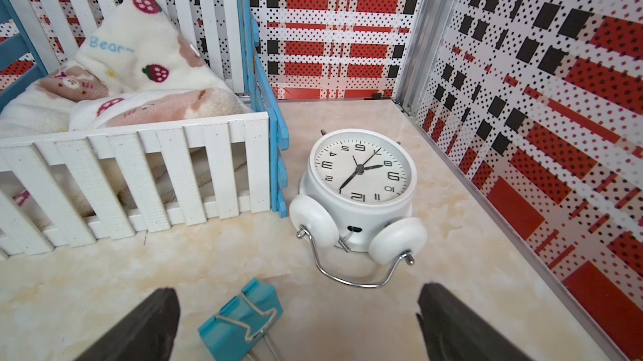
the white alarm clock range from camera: 0.214m
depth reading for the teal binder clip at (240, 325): 0.166m
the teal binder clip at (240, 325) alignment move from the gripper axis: 0.036m to the left; 0.075m down
